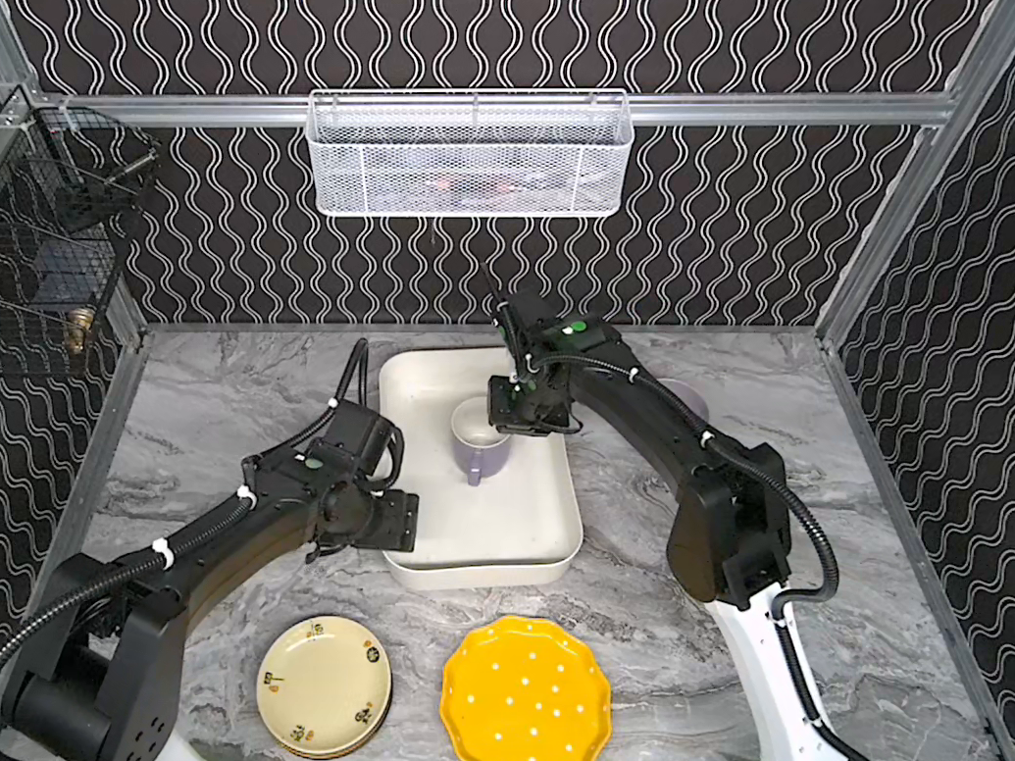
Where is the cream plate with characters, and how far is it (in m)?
(320, 665), 0.855 m
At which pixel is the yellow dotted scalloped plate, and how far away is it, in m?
(532, 679), 0.859 m
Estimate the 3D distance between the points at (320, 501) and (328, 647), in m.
0.308
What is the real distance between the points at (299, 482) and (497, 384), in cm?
35.7
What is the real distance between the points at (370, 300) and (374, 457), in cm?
54.4
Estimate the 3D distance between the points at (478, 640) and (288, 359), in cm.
55.3
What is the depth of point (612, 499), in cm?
101.5
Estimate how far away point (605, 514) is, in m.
1.012
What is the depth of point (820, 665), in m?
0.882
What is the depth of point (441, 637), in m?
0.902
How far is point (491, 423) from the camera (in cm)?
89.6
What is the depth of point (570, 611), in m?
0.923
